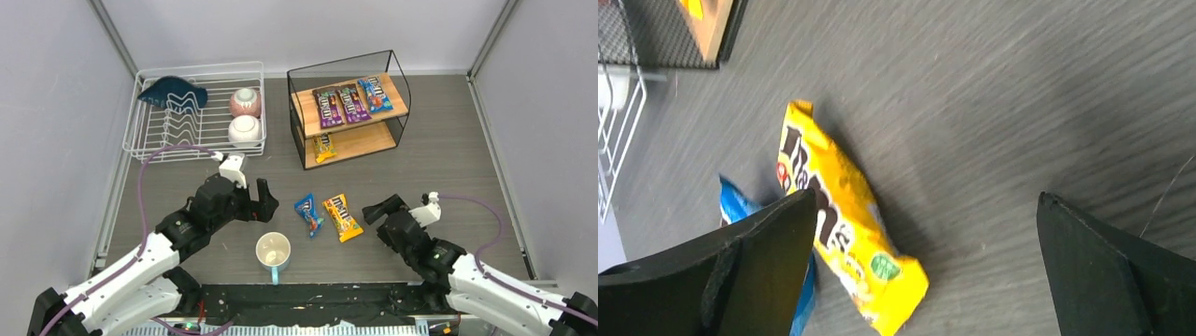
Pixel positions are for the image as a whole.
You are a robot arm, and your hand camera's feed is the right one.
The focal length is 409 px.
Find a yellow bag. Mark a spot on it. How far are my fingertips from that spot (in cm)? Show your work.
Where the fingertips would meet: pixel (923, 204), depth ≈ 14.9 cm
Yellow bag: pixel (841, 219), depth ≈ 19.3 cm
Forward = object depth − fingertip depth = 19.3 − 14.9 = 4.4 cm
Right of the fingertips ≈ -4.0 cm
Down from the fingertips ≈ 1.2 cm
Total distance = √(forward² + right² + down²) = √(4.4² + (-4.0)² + 1.2²) = 6.1 cm
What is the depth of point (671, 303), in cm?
6.8
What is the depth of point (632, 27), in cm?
40.2
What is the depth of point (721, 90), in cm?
32.7
